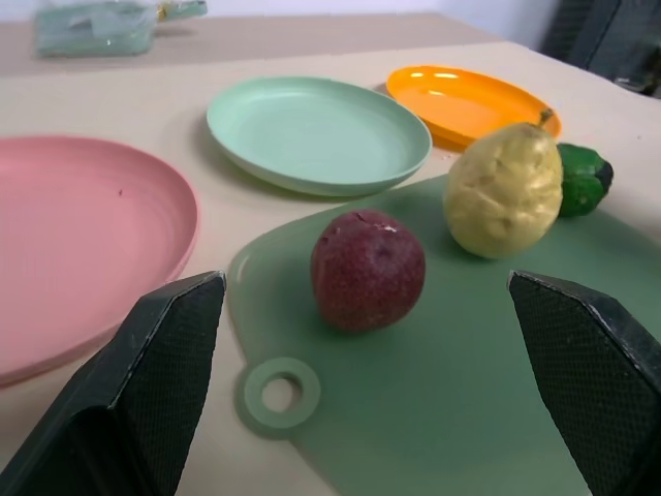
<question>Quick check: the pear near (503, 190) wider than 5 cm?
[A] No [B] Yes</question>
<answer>B</answer>
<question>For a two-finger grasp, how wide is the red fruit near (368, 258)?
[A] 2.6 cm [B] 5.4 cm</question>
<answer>B</answer>
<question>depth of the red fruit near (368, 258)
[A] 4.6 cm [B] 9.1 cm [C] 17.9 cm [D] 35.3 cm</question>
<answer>C</answer>
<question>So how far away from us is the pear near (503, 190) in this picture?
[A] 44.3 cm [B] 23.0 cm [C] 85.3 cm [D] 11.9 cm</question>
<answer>B</answer>
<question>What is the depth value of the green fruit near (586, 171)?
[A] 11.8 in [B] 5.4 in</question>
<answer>A</answer>
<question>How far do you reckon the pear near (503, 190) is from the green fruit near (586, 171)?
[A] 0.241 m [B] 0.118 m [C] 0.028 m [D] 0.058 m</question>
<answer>B</answer>
